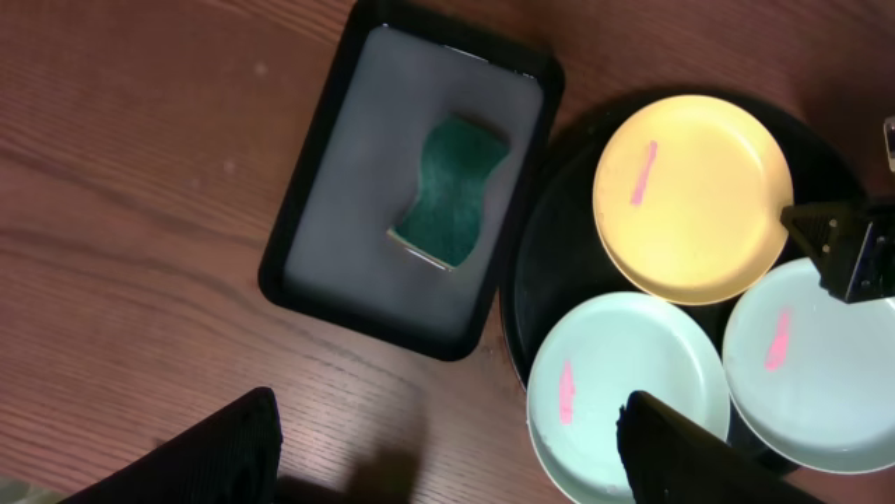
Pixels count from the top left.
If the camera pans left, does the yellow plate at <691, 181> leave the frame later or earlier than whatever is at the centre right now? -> earlier
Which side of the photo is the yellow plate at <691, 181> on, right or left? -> right
